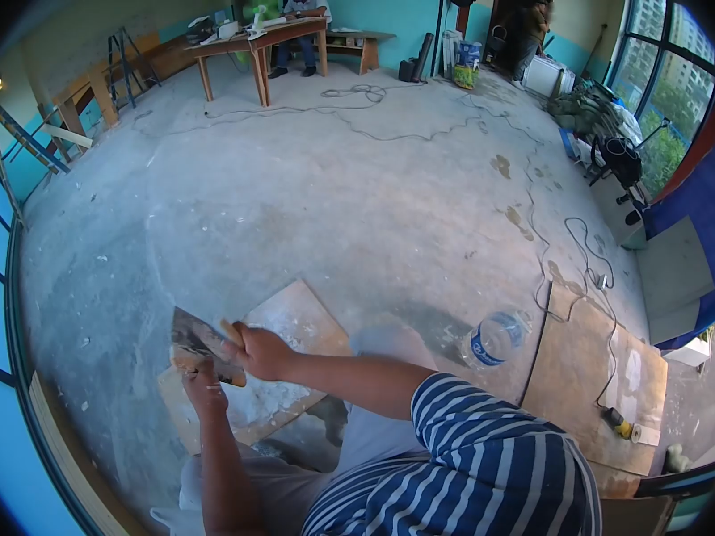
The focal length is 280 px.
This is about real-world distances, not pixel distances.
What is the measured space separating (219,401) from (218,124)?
2.106m

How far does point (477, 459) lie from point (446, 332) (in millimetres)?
814

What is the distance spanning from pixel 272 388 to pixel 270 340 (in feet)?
1.768

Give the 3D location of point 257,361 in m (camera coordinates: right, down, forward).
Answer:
(-0.158, 0.147, 0.394)

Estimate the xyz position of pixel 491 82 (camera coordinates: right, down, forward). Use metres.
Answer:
(1.583, -2.191, 2.400)

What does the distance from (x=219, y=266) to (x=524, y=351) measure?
1.301 metres

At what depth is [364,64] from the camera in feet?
7.127

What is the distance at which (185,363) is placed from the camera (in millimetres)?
374

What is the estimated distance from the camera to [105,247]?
3.520 ft

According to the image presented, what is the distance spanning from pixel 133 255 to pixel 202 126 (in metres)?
1.256

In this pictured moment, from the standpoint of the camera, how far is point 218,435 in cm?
34.3

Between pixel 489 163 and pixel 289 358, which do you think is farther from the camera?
pixel 489 163

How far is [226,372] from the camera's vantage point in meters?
0.469

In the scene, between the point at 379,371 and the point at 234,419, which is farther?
the point at 234,419

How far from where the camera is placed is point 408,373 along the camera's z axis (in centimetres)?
39.0

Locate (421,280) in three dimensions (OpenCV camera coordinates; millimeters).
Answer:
(256, 50, 1072)

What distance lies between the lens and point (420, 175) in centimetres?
138.5

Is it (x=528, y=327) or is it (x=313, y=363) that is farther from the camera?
(x=528, y=327)

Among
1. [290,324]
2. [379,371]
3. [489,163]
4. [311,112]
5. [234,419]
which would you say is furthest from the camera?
[311,112]

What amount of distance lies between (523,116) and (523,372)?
7.621ft

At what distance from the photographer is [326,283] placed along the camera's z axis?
105.8 cm

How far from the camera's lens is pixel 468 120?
5.797 ft

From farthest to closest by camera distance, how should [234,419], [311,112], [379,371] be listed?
[311,112] > [234,419] > [379,371]
